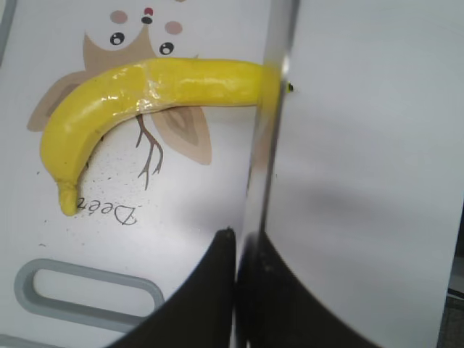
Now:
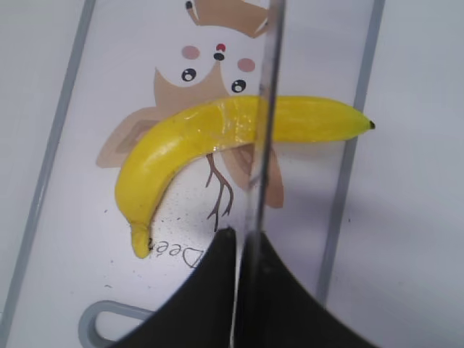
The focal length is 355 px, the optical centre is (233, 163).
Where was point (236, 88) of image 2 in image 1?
[164, 50]
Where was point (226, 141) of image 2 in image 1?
[149, 101]
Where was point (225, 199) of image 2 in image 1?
[155, 158]
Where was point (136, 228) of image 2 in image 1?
[63, 187]
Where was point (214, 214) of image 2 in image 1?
[144, 173]
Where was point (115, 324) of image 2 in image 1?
[51, 281]
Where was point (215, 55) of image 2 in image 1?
[143, 19]
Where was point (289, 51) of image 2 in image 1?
[215, 15]
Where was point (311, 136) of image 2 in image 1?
[230, 94]
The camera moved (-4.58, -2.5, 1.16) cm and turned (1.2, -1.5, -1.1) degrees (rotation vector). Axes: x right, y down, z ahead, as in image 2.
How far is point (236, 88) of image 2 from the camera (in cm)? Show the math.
In image 1: (164, 50)
Lens distortion: small
With the camera's turn undone = (164, 50) rotated by (-1.2, 1.5, 1.1) degrees = (176, 57)
Disparity in x = 176 − 236 = -60 px
Pixels from centre = 176 − 233 = -57 px
Depth = (focal length × move right − pixels from centre × move ahead) / disparity = (355 × (-4.58) − (-57) × 1.16) / (-60) = (-1625.9 − (-66.12)) / (-60) = -1559.78 / (-60) = 26.0 cm
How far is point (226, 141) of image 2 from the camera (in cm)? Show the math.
In image 1: (149, 101)
Lens distortion: small
With the camera's turn undone = (149, 101) rotated by (-1.2, 1.5, 1.1) degrees = (160, 107)
Disparity in x = 160 − 226 = -66 px
Pixels from centre = 160 − 233 = -73 px
Depth = (focal length × move right − pixels from centre × move ahead) / disparity = (355 × (-4.58) − (-73) × 1.16) / (-66) = (-1625.9 − (-84.68)) / (-66) = -1541.22 / (-66) = 23.4 cm
